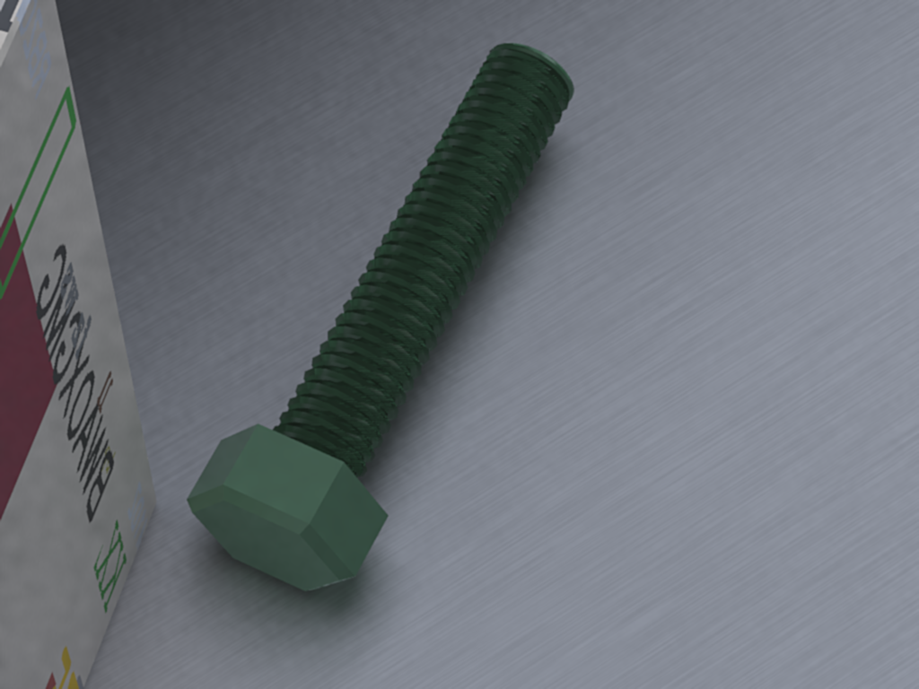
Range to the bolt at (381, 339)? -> 60.5 cm
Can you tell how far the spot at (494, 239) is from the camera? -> 64.2 cm
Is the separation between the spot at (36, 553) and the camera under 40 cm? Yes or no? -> no
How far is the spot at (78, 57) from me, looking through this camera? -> 66.1 cm
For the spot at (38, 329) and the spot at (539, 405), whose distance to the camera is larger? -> the spot at (539, 405)
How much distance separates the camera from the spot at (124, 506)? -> 58.8 cm
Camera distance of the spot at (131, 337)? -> 63.1 cm
